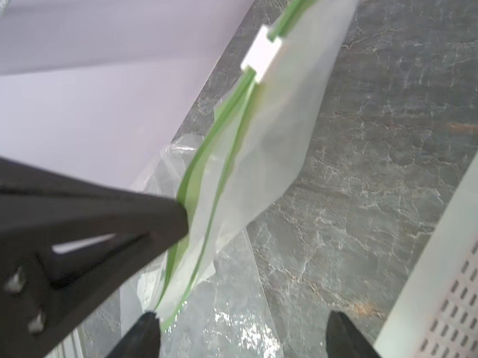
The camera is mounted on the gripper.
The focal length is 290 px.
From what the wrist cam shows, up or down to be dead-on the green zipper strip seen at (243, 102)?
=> Up, in the camera frame.
